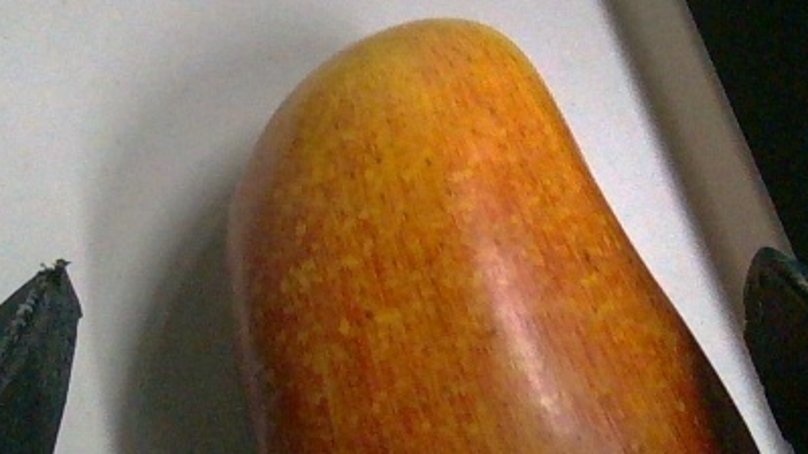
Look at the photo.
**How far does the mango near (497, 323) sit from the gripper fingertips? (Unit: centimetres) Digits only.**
1.8

